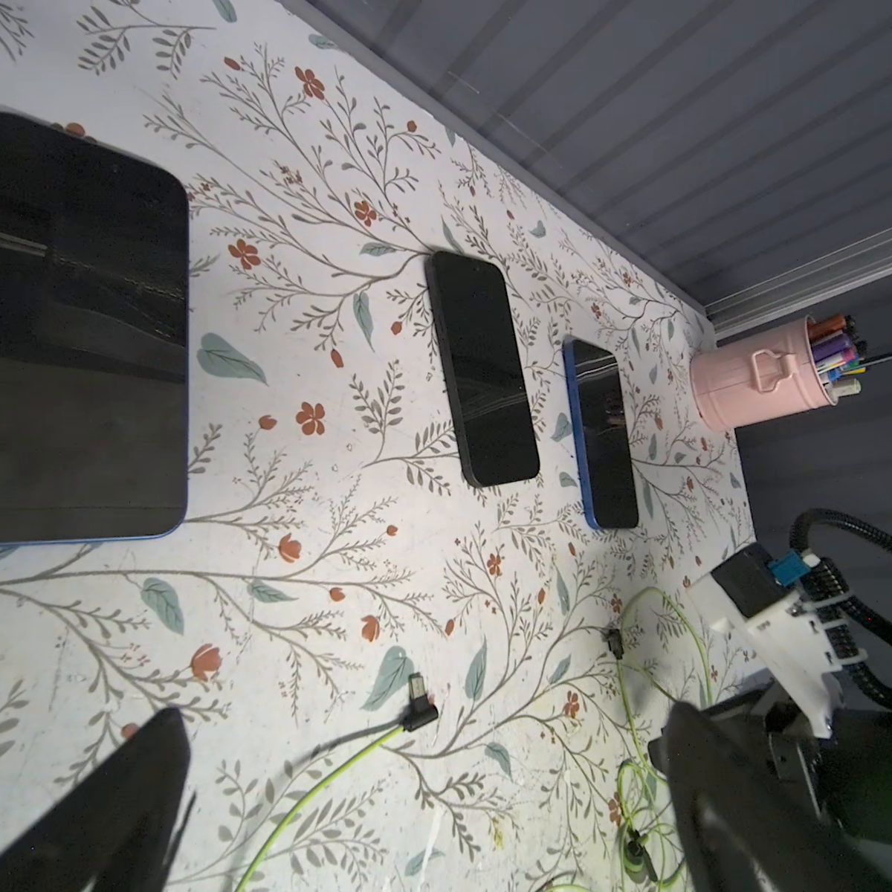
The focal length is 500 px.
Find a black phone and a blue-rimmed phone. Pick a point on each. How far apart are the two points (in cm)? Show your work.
Black phone: at (499, 453), depth ≈ 32.7 cm
Blue-rimmed phone: at (593, 369), depth ≈ 42.4 cm
Gap in the image plane ≈ 11.5 cm
Depth gap = 42.4 - 32.7 = 9.7 cm
Distance = sqrt(gap in the image plane^2 + depth gap^2) = sqrt(11.5^2 + 9.7^2) = 15.0 cm
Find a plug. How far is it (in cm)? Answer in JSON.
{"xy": [419, 713], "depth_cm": 24.7}
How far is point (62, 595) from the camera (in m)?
0.172
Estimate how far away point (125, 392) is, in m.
0.194
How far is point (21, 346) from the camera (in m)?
0.174
